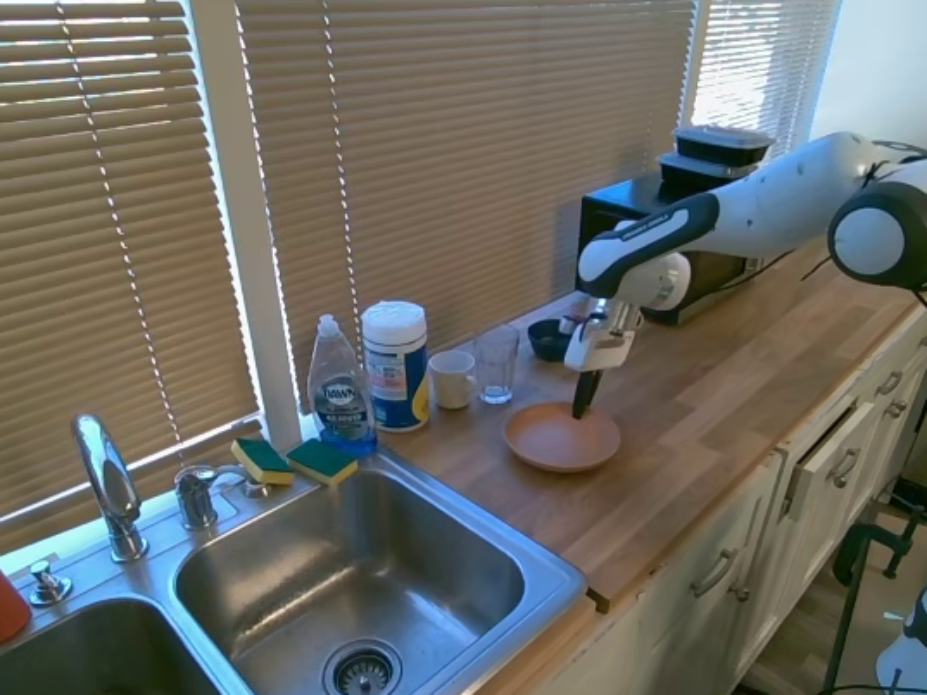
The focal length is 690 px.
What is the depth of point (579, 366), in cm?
112.1
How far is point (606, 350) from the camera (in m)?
1.186
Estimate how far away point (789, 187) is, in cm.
79.9
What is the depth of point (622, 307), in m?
1.140
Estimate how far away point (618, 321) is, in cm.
114.6
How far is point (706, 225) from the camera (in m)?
0.876
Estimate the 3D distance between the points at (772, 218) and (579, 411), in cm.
49.2
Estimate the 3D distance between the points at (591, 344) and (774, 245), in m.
0.332
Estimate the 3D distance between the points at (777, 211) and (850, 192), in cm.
7.8
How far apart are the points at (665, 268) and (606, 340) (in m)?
0.180
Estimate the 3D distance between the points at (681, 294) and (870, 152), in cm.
34.1
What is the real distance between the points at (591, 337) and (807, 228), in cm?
37.1
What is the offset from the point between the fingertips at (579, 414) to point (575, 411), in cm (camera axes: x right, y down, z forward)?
-0.7, -0.6, -0.7
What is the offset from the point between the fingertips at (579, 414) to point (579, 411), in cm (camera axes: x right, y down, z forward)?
-0.2, -0.7, -1.2
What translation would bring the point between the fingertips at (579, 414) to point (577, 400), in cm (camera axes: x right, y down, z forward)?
-0.6, -2.5, -1.5
